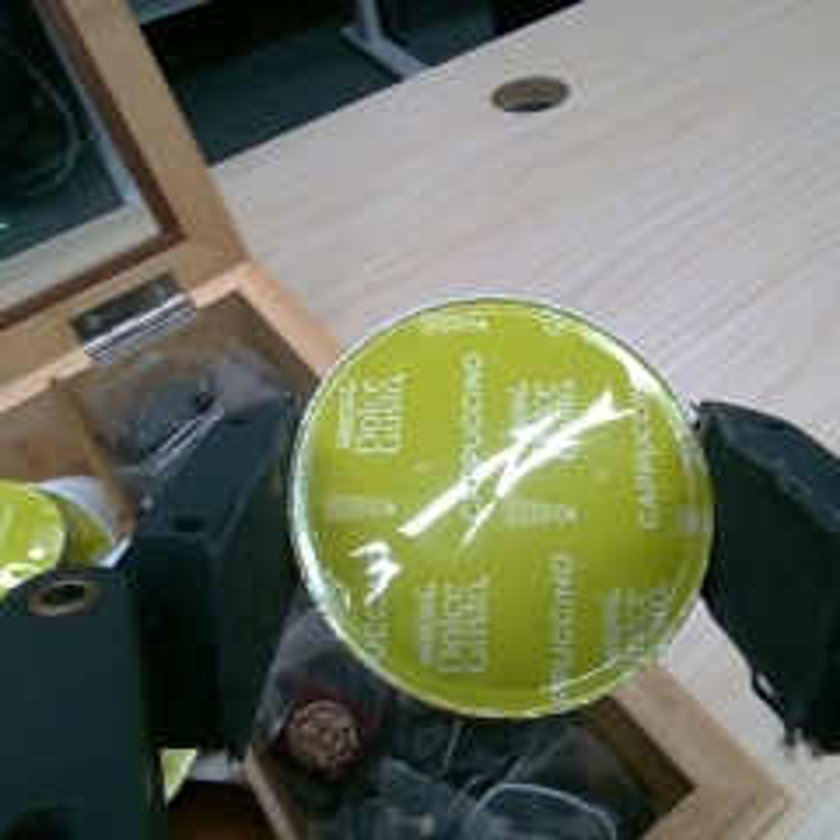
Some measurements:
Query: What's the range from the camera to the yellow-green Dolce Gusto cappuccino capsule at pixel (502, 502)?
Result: about 0.086 m
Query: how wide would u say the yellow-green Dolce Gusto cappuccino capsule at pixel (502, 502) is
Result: about 0.049 m
